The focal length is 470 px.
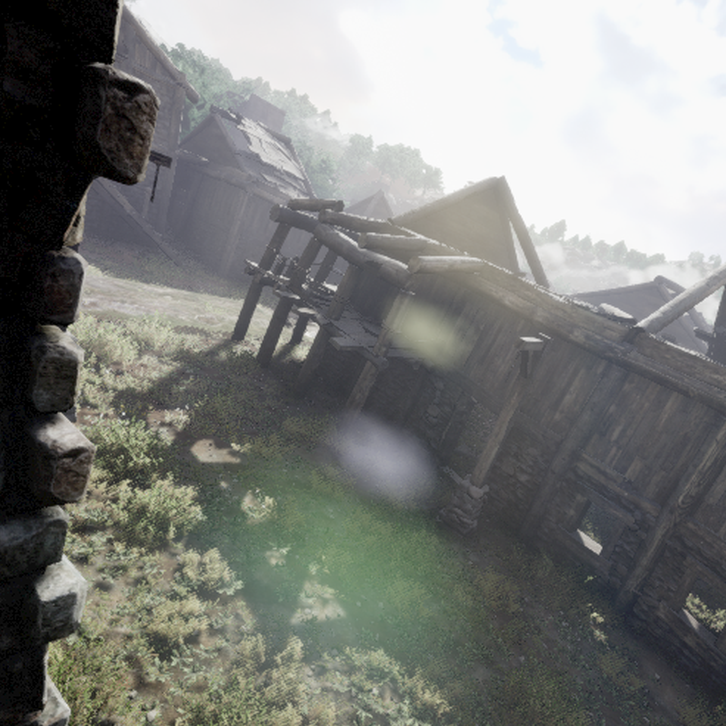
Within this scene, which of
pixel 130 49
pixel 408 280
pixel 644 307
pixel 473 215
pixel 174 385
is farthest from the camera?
pixel 644 307

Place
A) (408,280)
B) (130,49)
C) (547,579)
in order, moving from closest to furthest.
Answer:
(547,579)
(408,280)
(130,49)

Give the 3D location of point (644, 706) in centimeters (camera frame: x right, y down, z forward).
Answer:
(468, 570, 714)

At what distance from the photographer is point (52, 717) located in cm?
276

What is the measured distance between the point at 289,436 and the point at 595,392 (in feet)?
24.7

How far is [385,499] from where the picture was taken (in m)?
10.7

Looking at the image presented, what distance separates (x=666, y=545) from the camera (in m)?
8.86

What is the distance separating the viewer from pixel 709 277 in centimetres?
1143

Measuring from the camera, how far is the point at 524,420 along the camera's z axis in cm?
1139

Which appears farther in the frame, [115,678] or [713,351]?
[713,351]

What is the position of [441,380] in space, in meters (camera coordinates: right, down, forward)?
(2.31, 0.53, 13.51)

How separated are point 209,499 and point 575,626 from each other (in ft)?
24.1

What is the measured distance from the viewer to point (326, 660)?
636cm

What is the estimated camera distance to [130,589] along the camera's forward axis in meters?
6.43

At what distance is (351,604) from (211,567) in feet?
7.40

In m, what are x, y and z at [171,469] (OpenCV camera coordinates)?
(-3.63, 2.06, 9.35)

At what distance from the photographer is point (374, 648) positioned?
6.70 metres

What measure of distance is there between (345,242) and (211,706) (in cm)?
1135

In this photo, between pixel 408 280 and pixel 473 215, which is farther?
pixel 473 215

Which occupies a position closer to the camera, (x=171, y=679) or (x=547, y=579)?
(x=171, y=679)

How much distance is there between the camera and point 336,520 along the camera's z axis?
9.48 m

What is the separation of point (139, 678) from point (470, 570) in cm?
604

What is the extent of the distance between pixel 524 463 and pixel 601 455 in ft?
6.13
